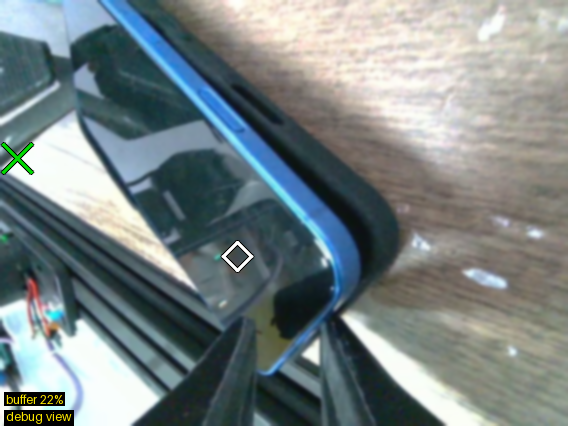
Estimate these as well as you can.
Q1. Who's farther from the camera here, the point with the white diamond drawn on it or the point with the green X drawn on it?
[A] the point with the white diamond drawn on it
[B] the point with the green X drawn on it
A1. B

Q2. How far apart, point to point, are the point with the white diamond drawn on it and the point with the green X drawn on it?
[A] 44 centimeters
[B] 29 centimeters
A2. B

